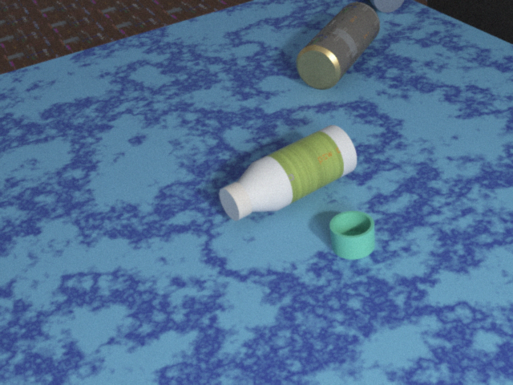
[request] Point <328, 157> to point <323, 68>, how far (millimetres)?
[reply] About 193 mm
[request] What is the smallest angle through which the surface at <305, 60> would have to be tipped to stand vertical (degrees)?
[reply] About 0°
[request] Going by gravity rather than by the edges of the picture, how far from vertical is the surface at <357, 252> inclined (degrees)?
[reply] About 1°
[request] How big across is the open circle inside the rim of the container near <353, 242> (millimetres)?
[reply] About 30 mm
